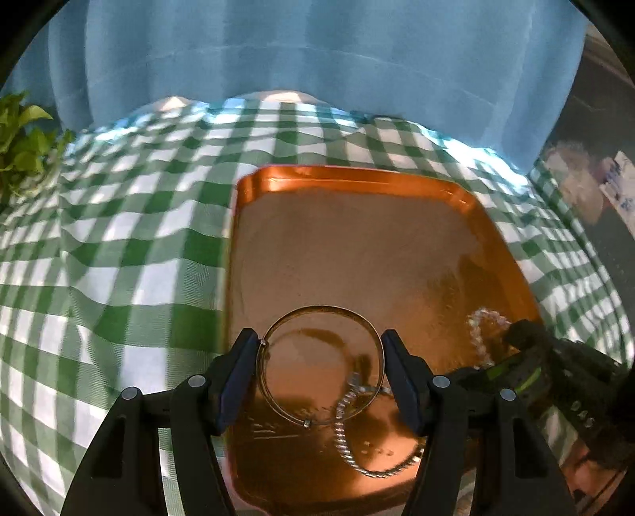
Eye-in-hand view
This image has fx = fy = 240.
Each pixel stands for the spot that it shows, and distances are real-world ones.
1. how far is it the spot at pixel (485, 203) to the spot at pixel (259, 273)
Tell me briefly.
Looks like 29.5 centimeters.
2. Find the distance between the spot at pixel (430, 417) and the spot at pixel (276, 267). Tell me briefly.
Approximately 12.6 centimeters.
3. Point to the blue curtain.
(318, 60)
